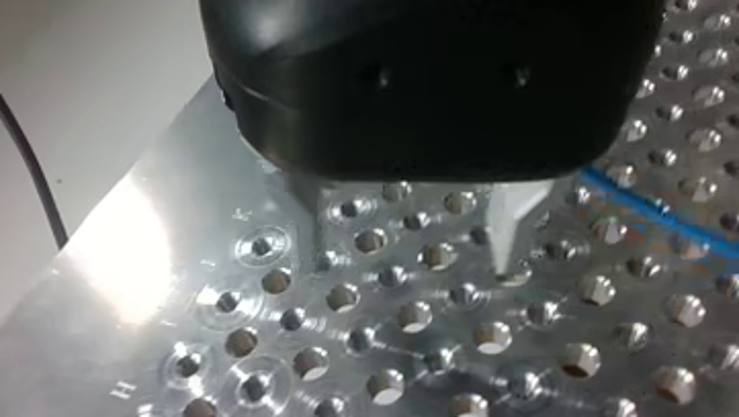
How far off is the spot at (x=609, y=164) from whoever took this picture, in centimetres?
18
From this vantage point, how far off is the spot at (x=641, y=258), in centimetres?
16
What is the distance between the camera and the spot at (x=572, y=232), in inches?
7
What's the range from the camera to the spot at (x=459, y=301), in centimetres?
16
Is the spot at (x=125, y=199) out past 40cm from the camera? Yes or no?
no
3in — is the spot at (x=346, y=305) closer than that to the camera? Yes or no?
no
